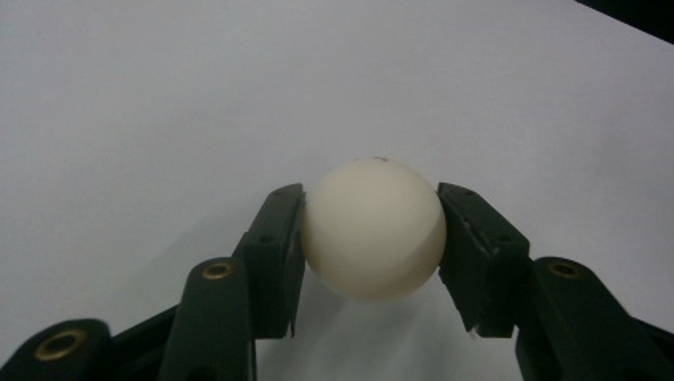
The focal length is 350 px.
object width the printed ping-pong ball: 0.03m
